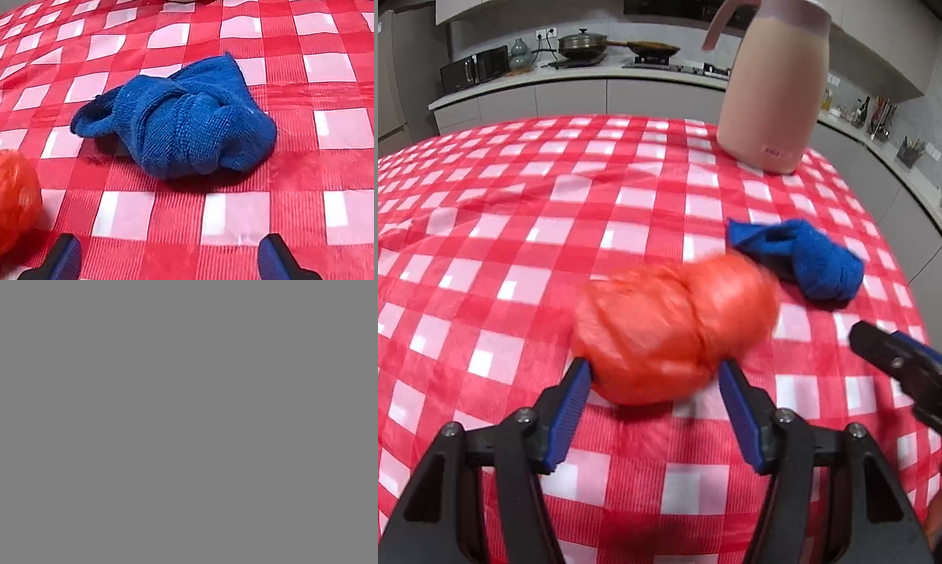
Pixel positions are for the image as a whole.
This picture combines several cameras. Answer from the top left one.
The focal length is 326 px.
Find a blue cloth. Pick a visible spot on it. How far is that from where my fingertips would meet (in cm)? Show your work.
Where the fingertips would meet: at (169, 243), depth ≈ 12.9 cm
Blue cloth: at (187, 128), depth ≈ 15.6 cm
Forward = object depth − fingertip depth = 15.6 − 12.9 = 2.7 cm
Right of the fingertips ≈ 0.9 cm
Down from the fingertips ≈ -4.9 cm
Total distance = √(forward² + right² + down²) = √(2.7² + 0.9² + (-4.9)²) = 5.7 cm
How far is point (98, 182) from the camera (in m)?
0.200
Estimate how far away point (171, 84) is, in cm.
17.4
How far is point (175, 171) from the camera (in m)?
0.167
